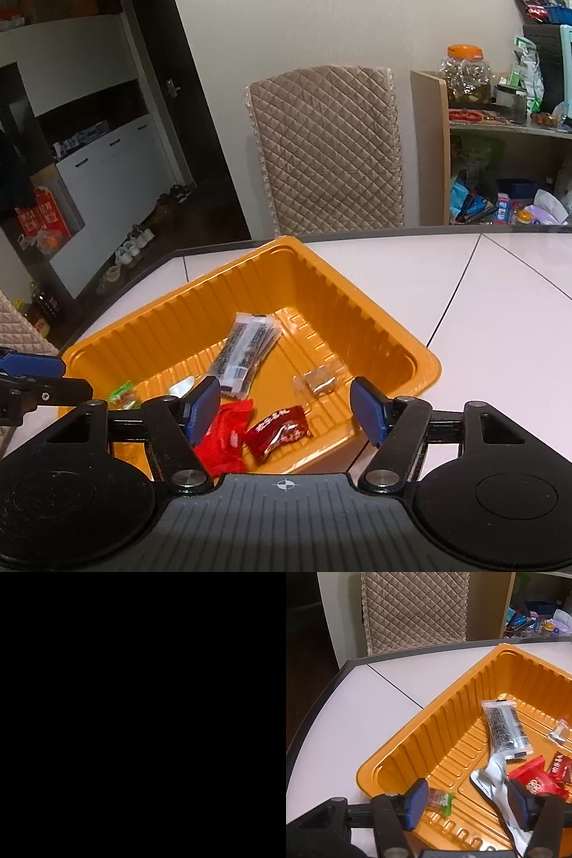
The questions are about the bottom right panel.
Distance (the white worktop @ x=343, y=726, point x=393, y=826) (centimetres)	27.2
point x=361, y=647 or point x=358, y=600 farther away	point x=361, y=647
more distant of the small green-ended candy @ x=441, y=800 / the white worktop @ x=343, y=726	white worktop
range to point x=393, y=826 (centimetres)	7.6
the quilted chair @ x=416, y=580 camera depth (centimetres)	85.5
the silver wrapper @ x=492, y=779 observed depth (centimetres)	24.2
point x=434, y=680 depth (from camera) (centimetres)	38.1
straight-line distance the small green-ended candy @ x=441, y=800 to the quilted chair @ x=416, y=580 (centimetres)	86.7
